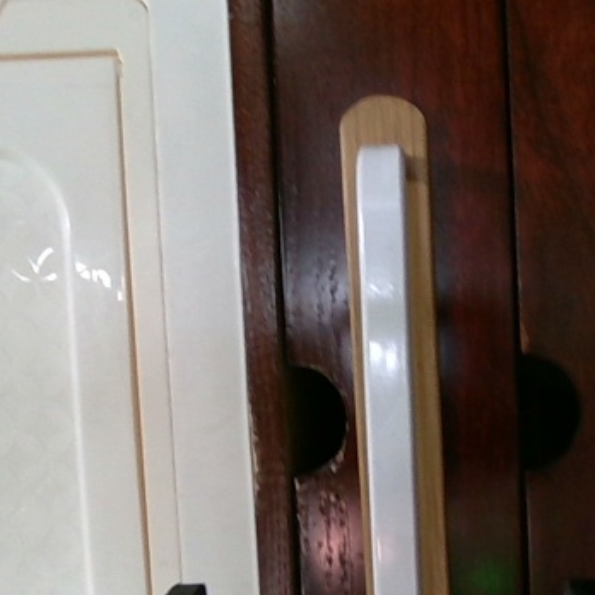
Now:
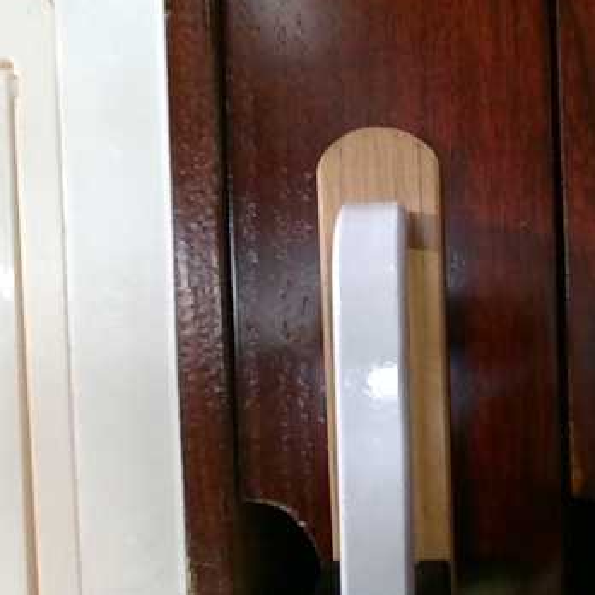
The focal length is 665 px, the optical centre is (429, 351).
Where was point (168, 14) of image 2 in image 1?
[230, 16]
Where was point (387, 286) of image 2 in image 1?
[391, 199]
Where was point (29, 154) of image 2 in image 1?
[131, 118]
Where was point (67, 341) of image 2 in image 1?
[160, 252]
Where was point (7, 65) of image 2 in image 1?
[113, 53]
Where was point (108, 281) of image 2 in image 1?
[189, 208]
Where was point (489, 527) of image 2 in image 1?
[464, 378]
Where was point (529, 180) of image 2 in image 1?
[489, 132]
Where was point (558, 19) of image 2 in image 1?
[508, 18]
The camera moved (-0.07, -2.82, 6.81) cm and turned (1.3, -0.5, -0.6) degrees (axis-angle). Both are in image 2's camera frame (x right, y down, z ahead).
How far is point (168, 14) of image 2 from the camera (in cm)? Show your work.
In image 1: (230, 16)
Lens distortion: small
With the camera's turn undone = (230, 16) rotated by (-1.3, 0.5, 0.6) degrees = (242, 34)
Parallax in x = 242 - 168 = 74 px
Pixels from centre = 242 - 429 = -187 px
Depth = (focal length · move right - pixels from centre · move ahead) / parallax = (665 · (-0.07) - (-187) · 6.81) / 74 = (-46.55 - (-1273.47)) / 74 = 1226.92 / 74 = 16.6 cm
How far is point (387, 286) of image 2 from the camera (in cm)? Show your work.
In image 1: (391, 199)
Lens distortion: small
With the camera's turn undone = (391, 199) rotated by (-1.3, 0.5, 0.6) degrees = (398, 215)
Parallax in y = 215 - 286 = -71 px
Pixels from centre = 215 - 351 = -136 px
Depth = (focal length · move down - pixels from centre · move ahead) / parallax = (665 · (-2.82) - (-136) · 6.81) / (-71) = (-1875.3 - (-926.16)) / (-71) = -949.14 / (-71) = 13.4 cm
